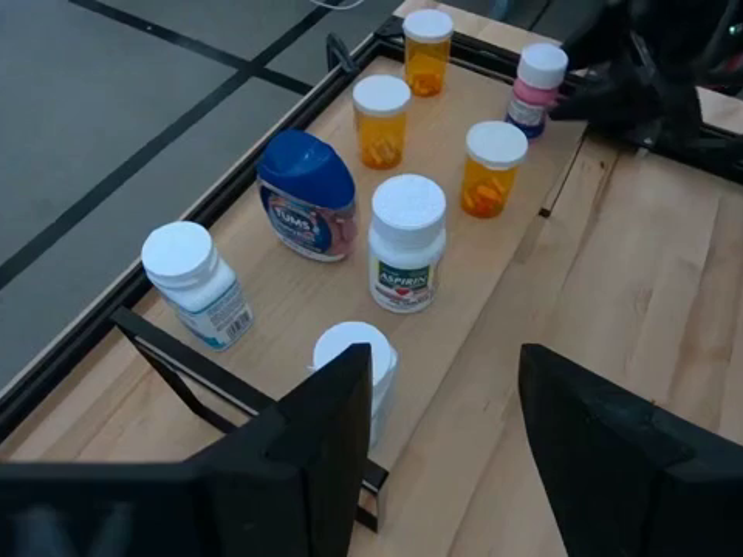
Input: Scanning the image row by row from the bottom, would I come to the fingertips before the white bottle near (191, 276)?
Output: Yes.
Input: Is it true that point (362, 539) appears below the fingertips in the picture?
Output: Yes.
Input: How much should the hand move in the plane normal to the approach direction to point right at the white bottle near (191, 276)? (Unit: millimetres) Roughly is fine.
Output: You'd move 130 mm to the left and 36 mm down.
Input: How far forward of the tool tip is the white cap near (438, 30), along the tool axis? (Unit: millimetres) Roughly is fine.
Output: Close to 398 mm.
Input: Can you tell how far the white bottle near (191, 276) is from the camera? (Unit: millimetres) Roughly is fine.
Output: Close to 278 mm.
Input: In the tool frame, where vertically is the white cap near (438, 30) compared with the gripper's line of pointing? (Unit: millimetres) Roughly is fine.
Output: About 116 mm up.
